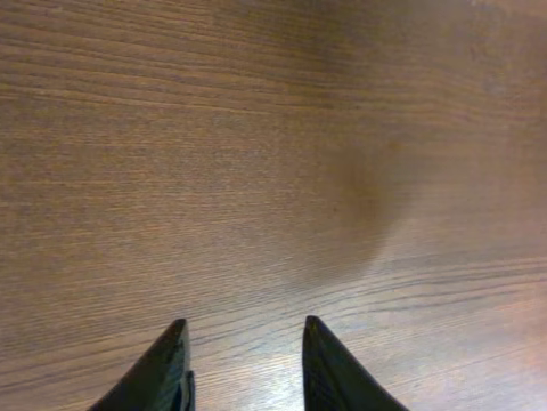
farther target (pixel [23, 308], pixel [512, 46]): Pixel [512, 46]
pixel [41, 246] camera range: 19.9 cm
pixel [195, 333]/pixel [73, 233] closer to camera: Pixel [73, 233]
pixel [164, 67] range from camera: 22.0 cm
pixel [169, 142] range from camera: 22.6 cm
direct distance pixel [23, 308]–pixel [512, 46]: 45.3 cm
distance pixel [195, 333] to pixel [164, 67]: 17.2 cm
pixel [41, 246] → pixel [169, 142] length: 9.4 cm
